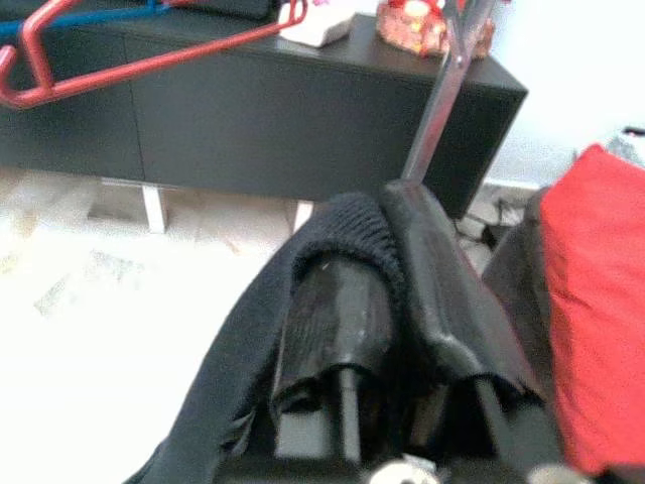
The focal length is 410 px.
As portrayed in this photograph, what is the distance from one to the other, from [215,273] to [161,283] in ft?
0.382

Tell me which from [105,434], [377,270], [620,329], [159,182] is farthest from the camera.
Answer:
[159,182]

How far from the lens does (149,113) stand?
727mm

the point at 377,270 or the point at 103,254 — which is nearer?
the point at 377,270

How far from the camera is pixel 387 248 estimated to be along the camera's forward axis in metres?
0.065

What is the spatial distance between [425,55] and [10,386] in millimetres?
962

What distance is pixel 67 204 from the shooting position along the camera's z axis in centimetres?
102.6

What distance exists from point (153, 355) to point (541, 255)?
0.682 m

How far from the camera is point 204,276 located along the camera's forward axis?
92.7cm

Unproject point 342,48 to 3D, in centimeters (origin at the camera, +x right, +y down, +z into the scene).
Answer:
(3.4, -34.0, 74.2)

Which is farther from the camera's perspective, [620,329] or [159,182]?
[159,182]

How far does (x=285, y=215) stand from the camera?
3.668ft

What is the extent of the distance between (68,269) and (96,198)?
246 mm

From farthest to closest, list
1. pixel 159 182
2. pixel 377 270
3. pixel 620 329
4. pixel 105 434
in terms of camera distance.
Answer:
pixel 159 182, pixel 105 434, pixel 620 329, pixel 377 270

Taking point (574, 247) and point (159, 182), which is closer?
point (574, 247)

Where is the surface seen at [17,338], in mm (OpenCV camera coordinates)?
(-571, 192, 758)

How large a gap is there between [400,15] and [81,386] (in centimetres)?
89.0

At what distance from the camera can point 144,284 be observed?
88.8 cm

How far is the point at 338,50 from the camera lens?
2.391ft

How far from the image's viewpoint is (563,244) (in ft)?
1.310

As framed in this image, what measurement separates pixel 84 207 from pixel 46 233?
4.41 inches

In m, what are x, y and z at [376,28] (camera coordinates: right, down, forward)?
(0.112, -0.436, 0.856)

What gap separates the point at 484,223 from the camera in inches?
47.41
